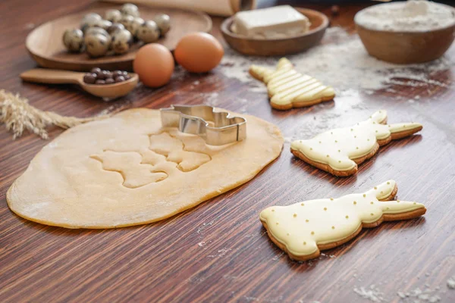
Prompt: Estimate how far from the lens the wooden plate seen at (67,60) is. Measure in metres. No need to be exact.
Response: around 0.93 m

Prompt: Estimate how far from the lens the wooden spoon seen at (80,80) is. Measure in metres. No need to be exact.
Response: around 0.90 m

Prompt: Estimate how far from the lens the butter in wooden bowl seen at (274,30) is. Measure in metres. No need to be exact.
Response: around 0.97 m

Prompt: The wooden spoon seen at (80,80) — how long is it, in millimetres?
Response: around 135 mm

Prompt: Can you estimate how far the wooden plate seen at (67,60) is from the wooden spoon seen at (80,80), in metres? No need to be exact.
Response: around 0.05 m

